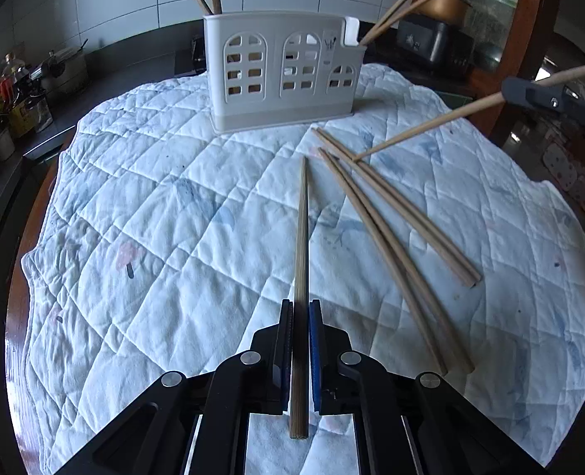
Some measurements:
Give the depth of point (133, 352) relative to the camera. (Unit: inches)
About 5.2 inches.
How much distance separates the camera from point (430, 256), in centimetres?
About 18.9 centimetres.
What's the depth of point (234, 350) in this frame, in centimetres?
About 14.0 centimetres.
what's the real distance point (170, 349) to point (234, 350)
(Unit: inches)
About 1.7 inches.
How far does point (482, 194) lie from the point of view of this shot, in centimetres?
About 25.0 centimetres.
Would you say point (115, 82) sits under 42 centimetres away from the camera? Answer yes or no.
No.
